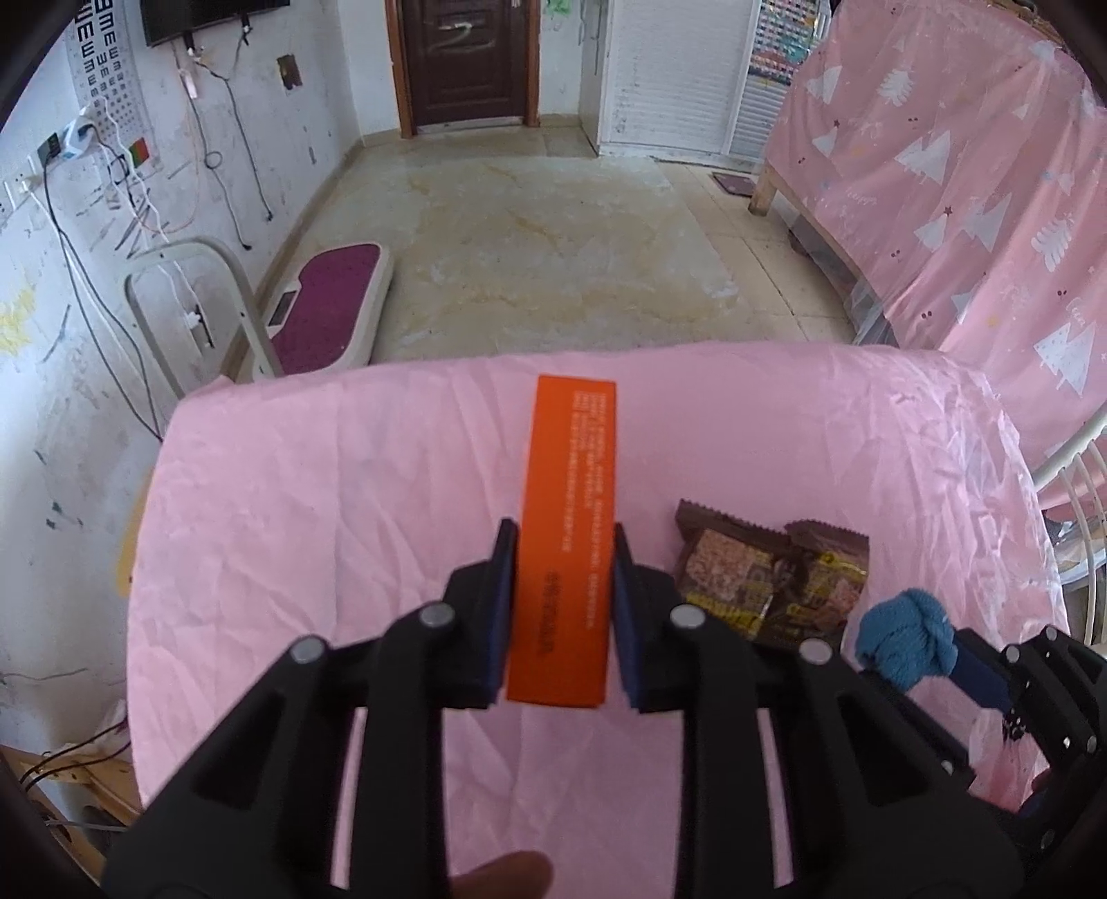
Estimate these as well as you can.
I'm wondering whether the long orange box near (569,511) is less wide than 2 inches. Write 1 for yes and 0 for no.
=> 1
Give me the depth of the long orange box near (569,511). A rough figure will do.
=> around 4 inches
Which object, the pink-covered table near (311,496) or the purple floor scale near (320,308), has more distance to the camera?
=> the purple floor scale
